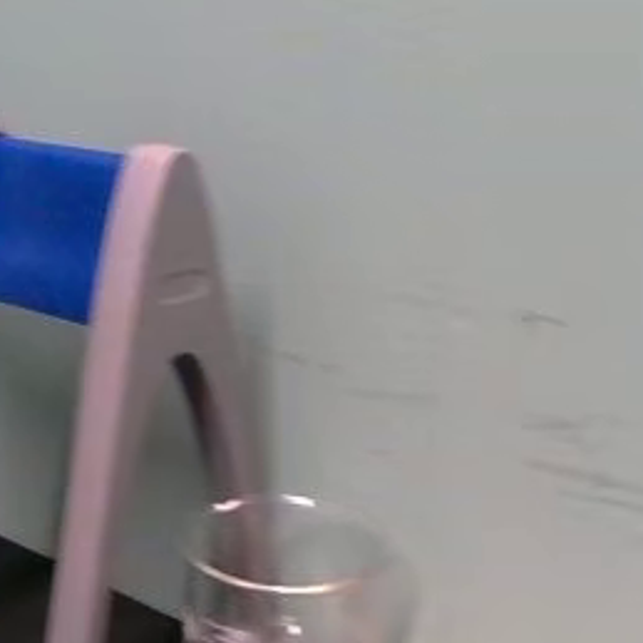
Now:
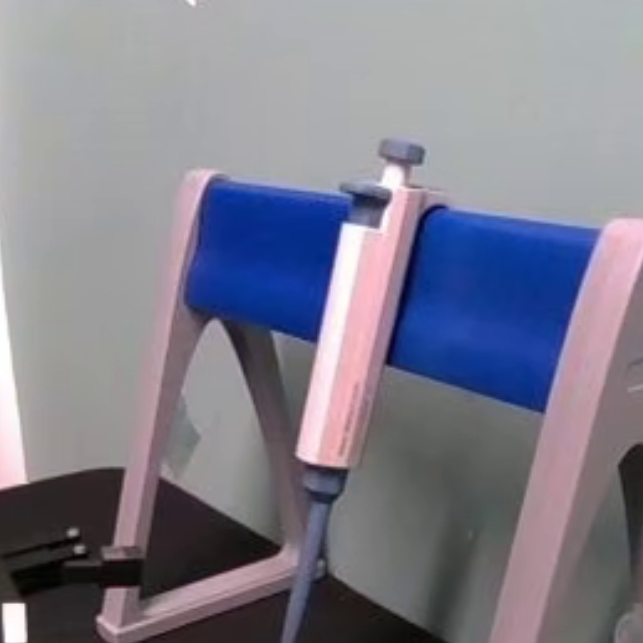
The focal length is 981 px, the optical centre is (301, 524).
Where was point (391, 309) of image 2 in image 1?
out of view
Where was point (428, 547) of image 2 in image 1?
[47, 478]
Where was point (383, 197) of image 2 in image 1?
out of view
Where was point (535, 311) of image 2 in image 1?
[81, 232]
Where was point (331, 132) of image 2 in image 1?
out of view
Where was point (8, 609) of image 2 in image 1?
out of view
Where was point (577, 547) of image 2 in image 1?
[131, 449]
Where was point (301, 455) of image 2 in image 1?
out of view
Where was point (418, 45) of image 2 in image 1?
out of view
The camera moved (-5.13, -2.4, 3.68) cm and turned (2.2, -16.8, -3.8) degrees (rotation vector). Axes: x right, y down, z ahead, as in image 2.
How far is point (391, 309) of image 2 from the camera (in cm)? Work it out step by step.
Same point in image 1: out of view, so can't triangulate
Estimated depth: about 40.8 cm
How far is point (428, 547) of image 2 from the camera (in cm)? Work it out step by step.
Same point in image 1: (47, 478)
Lens distortion: small
With the camera's turn undone = (47, 478) rotated by (-2.2, 16.8, 3.8) degrees = (342, 510)
Shift in x = 342 - 428 = -86 px
Pixels from centre = 342 - 301 = 41 px
Depth = (focal length * move right - pixels from centre * move ahead) / shift = (981 * (-5.13) - 41 * 3.68) / (-86) = (-5032.53 - 150.88) / (-86) = -5183.41 / (-86) = 60.3 cm
